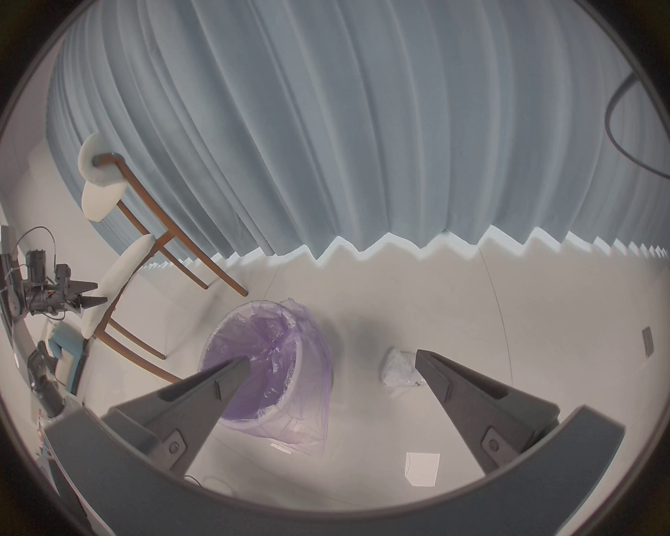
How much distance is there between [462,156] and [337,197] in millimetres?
388

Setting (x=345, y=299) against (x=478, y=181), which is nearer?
(x=478, y=181)

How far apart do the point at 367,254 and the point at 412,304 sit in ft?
0.867

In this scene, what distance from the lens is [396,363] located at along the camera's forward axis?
35.4cm

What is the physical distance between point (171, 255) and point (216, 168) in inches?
19.40

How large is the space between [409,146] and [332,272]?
0.476 meters

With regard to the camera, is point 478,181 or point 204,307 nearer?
point 478,181

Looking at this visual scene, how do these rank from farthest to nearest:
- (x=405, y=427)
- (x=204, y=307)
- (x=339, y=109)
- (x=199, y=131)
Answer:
(x=204, y=307), (x=199, y=131), (x=339, y=109), (x=405, y=427)

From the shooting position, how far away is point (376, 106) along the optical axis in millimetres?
355

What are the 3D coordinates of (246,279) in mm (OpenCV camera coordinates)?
(-413, 54, 801)

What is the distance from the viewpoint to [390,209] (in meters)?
0.592

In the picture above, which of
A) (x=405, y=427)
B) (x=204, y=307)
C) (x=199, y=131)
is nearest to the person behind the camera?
(x=405, y=427)

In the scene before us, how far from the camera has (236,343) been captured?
34.9 centimetres

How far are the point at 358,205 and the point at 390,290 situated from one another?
280 millimetres

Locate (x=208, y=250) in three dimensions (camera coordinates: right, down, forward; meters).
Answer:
(-0.768, -0.111, 0.961)

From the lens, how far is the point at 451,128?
34.3 cm

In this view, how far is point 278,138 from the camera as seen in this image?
429mm

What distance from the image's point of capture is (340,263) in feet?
2.264

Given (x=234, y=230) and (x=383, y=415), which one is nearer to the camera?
(x=383, y=415)

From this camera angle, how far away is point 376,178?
0.521m

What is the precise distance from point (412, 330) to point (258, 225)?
651mm

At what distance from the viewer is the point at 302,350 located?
0.255 meters

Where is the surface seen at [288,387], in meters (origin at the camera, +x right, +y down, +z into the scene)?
(-0.063, 0.166, 0.218)
